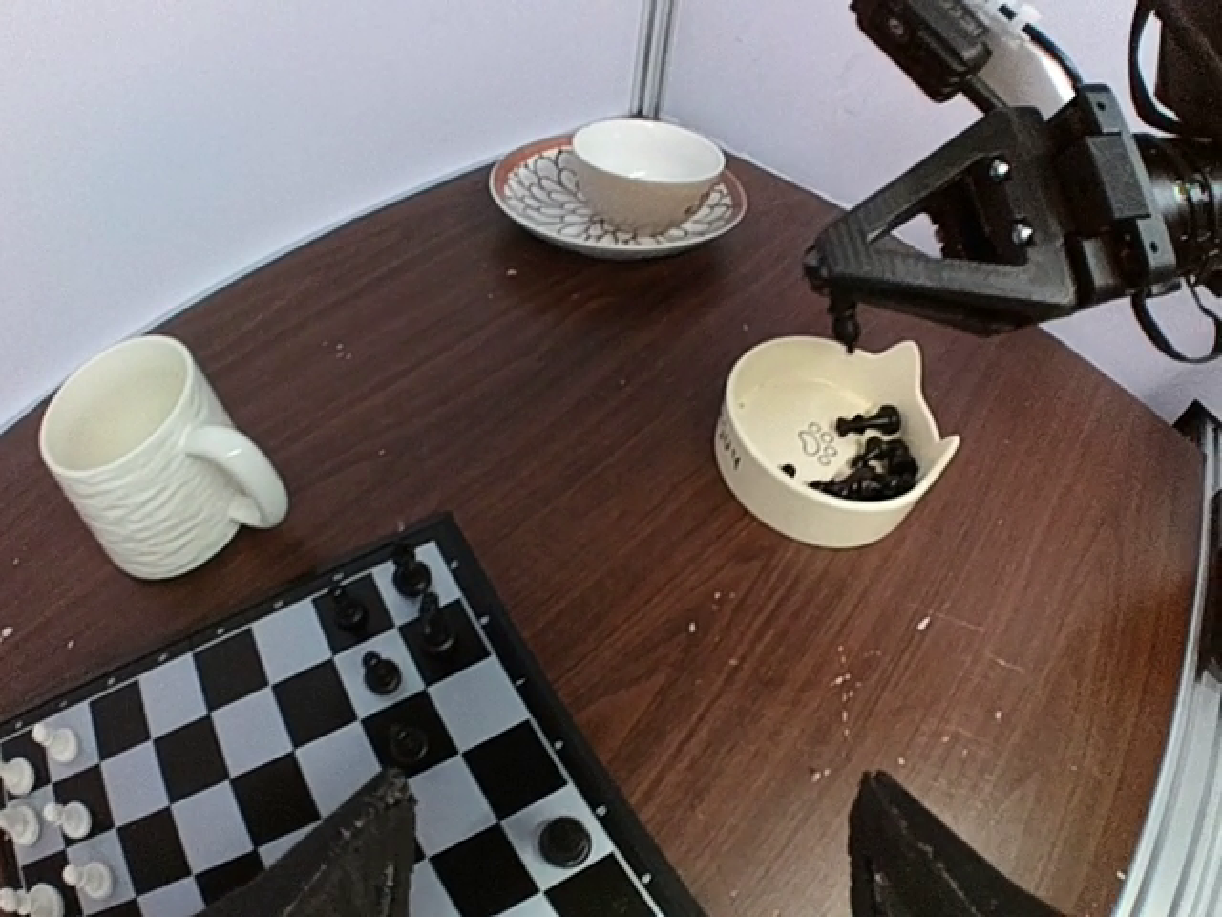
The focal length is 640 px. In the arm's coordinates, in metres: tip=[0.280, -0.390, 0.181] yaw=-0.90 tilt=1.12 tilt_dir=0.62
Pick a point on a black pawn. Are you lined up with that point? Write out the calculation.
Black pawn: pixel (566, 845)
Going straight down, the gripper lands at: (590, 877)
Offset right in the image ≈ -0.009 m
Offset up in the image ≈ 0.011 m
Image right, in the arm's axes = (cos(yaw), sin(yaw)) = (cos(-0.90), sin(-0.90)) = (0.622, -0.783)
Image up, in the arm's axes = (-sin(yaw), cos(yaw)) = (0.783, 0.622)
Move = offset right * image right + offset up * image up = -0.009 * (0.622, -0.783) + 0.011 * (0.783, 0.622) = (0.003, 0.014) m
Goal = tip + move = (0.280, -0.390) + (0.003, 0.014) = (0.283, -0.376) m
Length of the move = sqrt(0.003^2 + 0.014^2) = 0.014 m
Lined up (within 0.02 m)? 0.014 < 0.02, so yes
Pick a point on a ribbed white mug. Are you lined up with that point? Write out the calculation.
Ribbed white mug: pixel (142, 447)
Going straight down, the gripper lands at: (590, 877)
Offset right in the image ≈ -0.204 m
Offset up in the image ≈ 0.131 m
Image right, in the arm's axes = (cos(yaw), sin(yaw)) = (cos(-0.90), sin(-0.90)) = (0.622, -0.783)
Image up, in the arm's axes = (-sin(yaw), cos(yaw)) = (0.783, 0.622)
Move = offset right * image right + offset up * image up = -0.204 * (0.622, -0.783) + 0.131 * (0.783, 0.622) = (-0.024, 0.241) m
Goal = tip + move = (0.280, -0.390) + (-0.024, 0.241) = (0.256, -0.149) m
Length of the move = sqrt((-0.024)^2 + 0.241^2) = 0.242 m
Lined up (within 0.02 m)? 0.242 >= 0.02, so no
